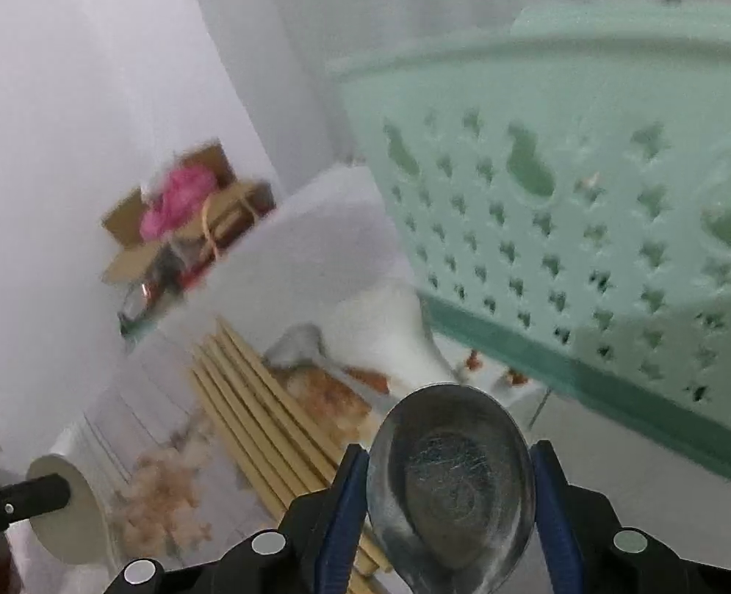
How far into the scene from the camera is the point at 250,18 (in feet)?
3.39

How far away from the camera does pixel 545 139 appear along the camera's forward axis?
0.10 meters

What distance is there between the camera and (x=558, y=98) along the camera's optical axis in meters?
0.09

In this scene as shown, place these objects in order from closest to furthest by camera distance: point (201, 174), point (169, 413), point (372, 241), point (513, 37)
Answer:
point (513, 37)
point (169, 413)
point (372, 241)
point (201, 174)

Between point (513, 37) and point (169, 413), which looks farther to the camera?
point (169, 413)

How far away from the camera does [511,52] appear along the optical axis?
0.09 m

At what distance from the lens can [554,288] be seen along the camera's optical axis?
0.14 m

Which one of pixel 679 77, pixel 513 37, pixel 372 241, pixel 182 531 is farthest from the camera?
pixel 372 241

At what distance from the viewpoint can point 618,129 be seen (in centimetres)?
8.4

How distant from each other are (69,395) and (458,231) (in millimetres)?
1662

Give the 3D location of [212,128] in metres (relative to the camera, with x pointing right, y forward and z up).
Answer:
(-0.461, 1.205, 0.493)

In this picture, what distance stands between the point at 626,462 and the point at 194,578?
14.3 cm

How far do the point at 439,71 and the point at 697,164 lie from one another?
2.94 inches

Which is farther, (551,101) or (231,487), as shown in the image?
(231,487)

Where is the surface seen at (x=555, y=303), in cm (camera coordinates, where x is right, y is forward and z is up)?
(6.5, 14.5, -0.2)

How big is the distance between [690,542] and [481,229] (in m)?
0.13

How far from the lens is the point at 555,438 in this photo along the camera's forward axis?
0.508ft

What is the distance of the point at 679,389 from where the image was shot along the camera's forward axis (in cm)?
11.4

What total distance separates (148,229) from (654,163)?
140.3cm

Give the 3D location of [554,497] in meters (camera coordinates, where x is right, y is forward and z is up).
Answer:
(0.038, 0.081, -0.042)

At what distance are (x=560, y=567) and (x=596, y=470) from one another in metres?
0.09

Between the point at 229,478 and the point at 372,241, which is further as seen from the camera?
the point at 372,241

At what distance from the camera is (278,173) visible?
4.011ft
